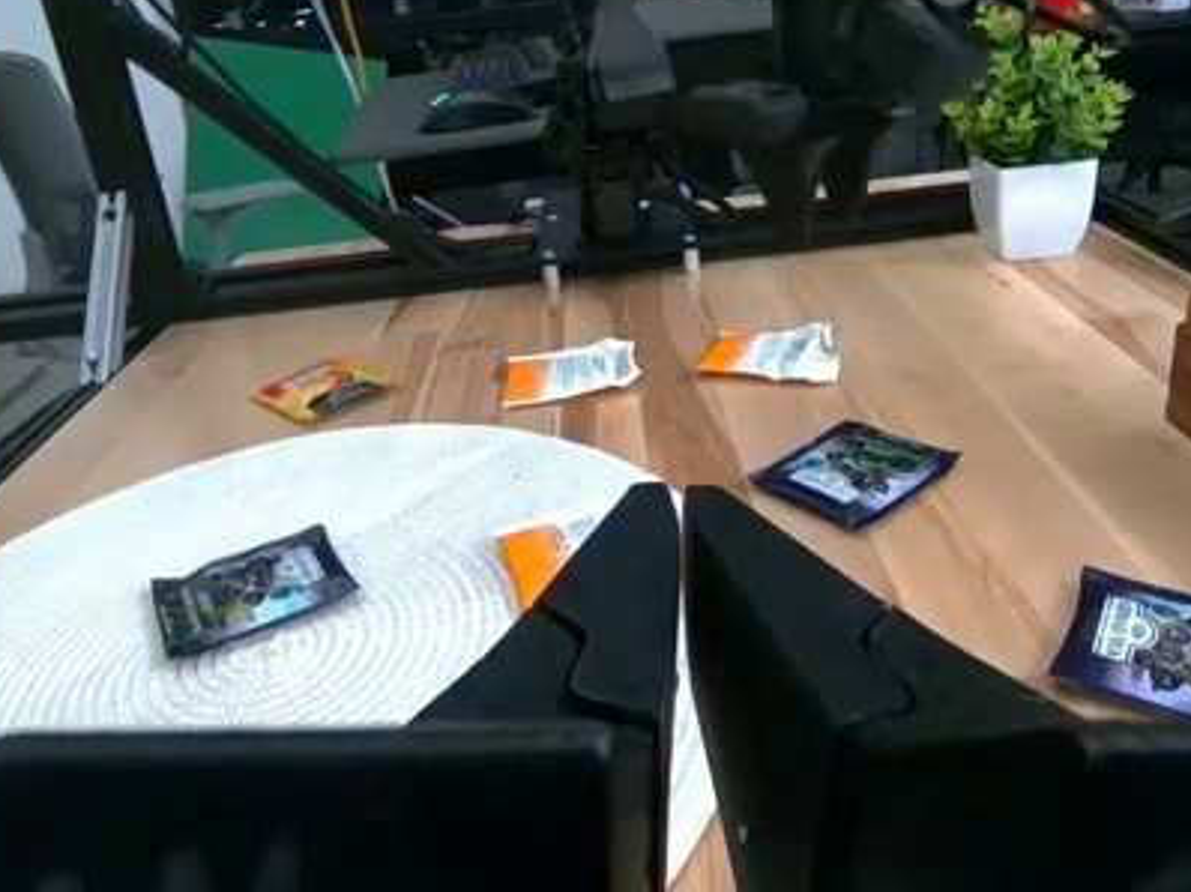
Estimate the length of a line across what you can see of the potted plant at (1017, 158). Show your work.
Physical span ≈ 14.9 cm
Edge pixels: (988, 247), (1060, 31)
Span in the image = √((1060 - 988)² + (247 - 31)²) = 228 px
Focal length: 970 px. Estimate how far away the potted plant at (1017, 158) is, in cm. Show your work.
Depth = focal length · physical span / span in the image = 970 · 14.9 / 228 = 63.4 cm
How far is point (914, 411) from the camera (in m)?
0.492
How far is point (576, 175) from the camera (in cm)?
72.8
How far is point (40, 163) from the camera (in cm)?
185.1
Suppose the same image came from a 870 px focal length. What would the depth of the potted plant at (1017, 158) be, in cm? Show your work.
Depth = focal length · physical span / span in the image = 870 · 14.9 / 228 = 56.9 cm
